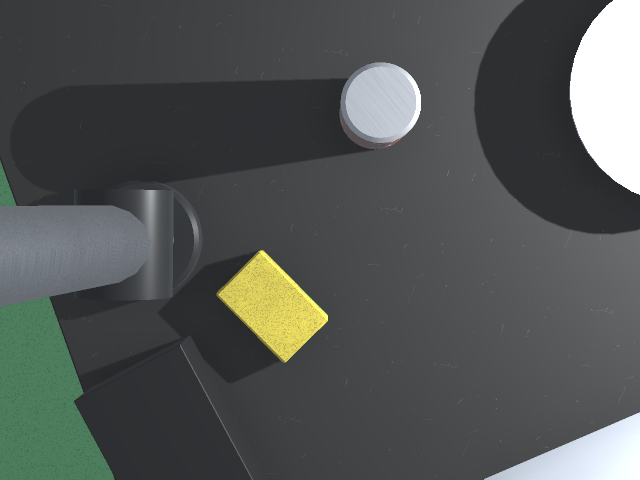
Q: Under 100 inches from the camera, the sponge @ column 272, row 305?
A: Yep.
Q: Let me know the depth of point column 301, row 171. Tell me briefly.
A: Close to 42.1 inches.
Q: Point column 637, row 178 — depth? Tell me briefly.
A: Its depth is about 40.9 inches.
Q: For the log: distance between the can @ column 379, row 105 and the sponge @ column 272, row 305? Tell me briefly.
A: The distance is about 8.5 inches.
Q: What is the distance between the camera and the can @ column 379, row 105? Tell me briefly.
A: About 37.2 inches from the camera.
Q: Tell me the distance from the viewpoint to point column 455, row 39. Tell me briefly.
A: Roughly 41.8 inches from the viewpoint.
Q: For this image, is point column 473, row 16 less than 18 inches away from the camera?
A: Nope.
